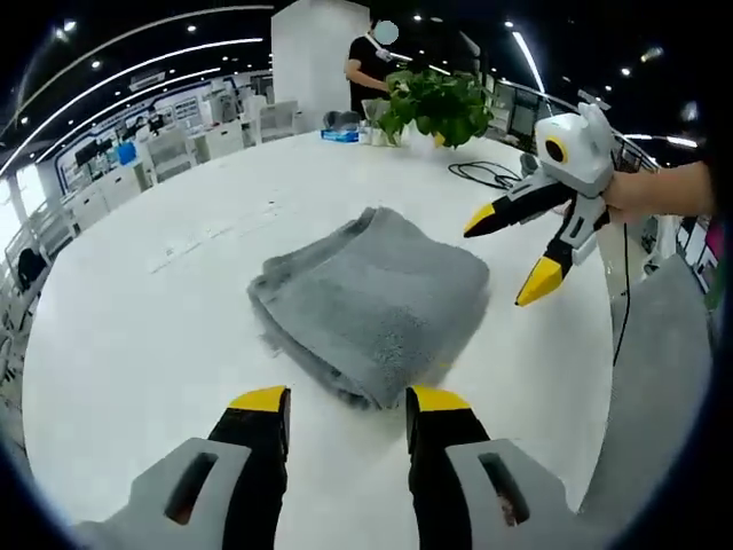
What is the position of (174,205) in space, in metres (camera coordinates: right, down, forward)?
(-0.437, -0.175, 0.438)

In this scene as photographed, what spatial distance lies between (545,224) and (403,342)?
0.485m

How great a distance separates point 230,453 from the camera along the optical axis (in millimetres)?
50

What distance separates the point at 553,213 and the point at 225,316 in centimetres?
72.1

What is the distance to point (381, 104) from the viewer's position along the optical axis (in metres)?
0.608

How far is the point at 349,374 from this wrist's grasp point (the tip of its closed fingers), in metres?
0.028

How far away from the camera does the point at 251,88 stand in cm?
404.6

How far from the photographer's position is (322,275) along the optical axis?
22.4 centimetres

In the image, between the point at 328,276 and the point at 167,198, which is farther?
the point at 167,198

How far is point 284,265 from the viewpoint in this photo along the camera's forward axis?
0.238 meters

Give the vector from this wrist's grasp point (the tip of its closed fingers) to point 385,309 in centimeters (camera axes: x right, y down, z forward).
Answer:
(2.4, -2.7, 6.2)

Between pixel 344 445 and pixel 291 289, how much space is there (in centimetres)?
13.9

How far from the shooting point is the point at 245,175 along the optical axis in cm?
53.5

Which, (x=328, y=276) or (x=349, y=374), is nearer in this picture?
(x=349, y=374)

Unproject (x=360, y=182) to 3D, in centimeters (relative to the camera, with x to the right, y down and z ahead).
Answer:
(0.5, -20.0, 47.7)

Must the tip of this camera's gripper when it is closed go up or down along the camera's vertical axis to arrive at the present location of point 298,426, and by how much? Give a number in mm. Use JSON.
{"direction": "down", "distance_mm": 59}

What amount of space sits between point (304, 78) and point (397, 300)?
332.9 centimetres

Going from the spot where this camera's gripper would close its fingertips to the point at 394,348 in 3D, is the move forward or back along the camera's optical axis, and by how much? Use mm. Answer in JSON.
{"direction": "forward", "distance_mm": 38}

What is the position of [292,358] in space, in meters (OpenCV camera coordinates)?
(-0.056, 0.067, 0.195)

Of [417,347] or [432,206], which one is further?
[432,206]

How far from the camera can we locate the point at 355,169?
0.546 meters

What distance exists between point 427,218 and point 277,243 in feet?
0.769

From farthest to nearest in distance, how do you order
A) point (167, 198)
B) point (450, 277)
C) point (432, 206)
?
point (167, 198) > point (432, 206) > point (450, 277)

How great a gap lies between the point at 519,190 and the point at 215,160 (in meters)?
0.927

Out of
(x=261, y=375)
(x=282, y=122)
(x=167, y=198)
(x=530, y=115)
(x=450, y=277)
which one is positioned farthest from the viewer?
(x=530, y=115)

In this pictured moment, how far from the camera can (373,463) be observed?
0.134 metres

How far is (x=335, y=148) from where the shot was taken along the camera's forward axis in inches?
27.99
